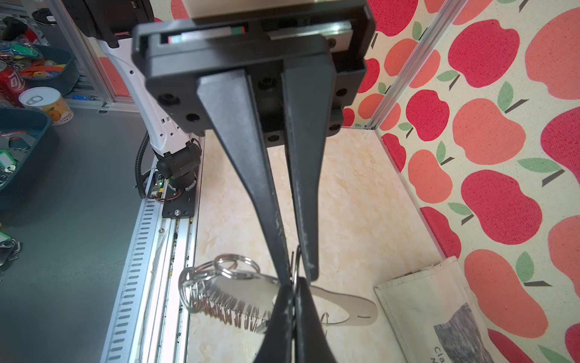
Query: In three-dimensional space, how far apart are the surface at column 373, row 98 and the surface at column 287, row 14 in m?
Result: 0.890 metres
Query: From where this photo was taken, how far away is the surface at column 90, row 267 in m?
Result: 0.410 metres
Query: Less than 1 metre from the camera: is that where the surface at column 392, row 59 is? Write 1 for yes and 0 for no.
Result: 1
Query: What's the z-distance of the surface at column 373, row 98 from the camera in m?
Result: 0.866 metres
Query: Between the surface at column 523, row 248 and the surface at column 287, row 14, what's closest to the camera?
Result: the surface at column 287, row 14
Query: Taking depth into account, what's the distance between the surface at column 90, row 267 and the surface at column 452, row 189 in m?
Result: 0.949 metres
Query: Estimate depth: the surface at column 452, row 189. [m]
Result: 0.637 metres
